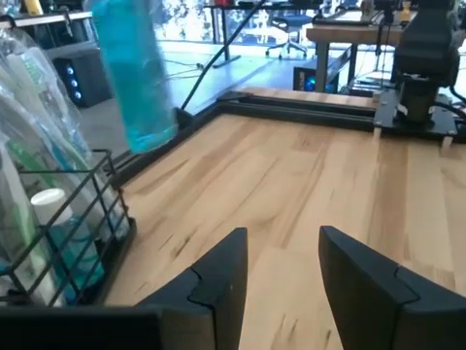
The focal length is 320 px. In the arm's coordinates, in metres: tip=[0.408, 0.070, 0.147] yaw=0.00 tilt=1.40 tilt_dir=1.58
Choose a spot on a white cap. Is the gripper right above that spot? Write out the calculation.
White cap: pixel (49, 199)
Going straight down, the gripper lands: below the picture
Offset right in the picture ≈ -0.164 m
Offset up in the picture ≈ 0.103 m
Picture right, in the arm's axes = (cos(yaw), sin(yaw)) = (cos(0.00), sin(0.00)) = (1.000, 0.000)
Picture up, in the arm's axes = (-sin(yaw), cos(yaw)) = (0.000, 1.000)
Move = offset right · picture right + offset up · picture up = -0.164 · (1.000, 0.000) + 0.103 · (0.000, 1.000) = (-0.164, 0.103) m
New position = tip + move = (0.408, 0.070) + (-0.164, 0.103) = (0.244, 0.173) m
Length of the move = √((-0.164)² + 0.103²) = 0.194 m
Lined up (within 0.02 m)? 0.194 ≥ 0.02, so no
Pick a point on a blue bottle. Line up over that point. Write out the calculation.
Blue bottle: pixel (122, 18)
Going straight down, the gripper lands: below the picture
Offset right in the picture ≈ -0.061 m
Offset up in the picture ≈ 0.047 m
Picture right, in the arm's axes = (cos(yaw), sin(yaw)) = (cos(0.00), sin(0.00)) = (1.000, 0.000)
Picture up, in the arm's axes = (-sin(yaw), cos(yaw)) = (0.000, 1.000)
Move = offset right · picture right + offset up · picture up = -0.061 · (1.000, 0.000) + 0.047 · (0.000, 1.000) = (-0.061, 0.047) m
New position = tip + move = (0.408, 0.070) + (-0.061, 0.047) = (0.347, 0.117) m
Length of the move = √((-0.061)² + 0.047²) = 0.077 m
Lined up before the move (within 0.02 m)? 0.077 ≥ 0.02, so no
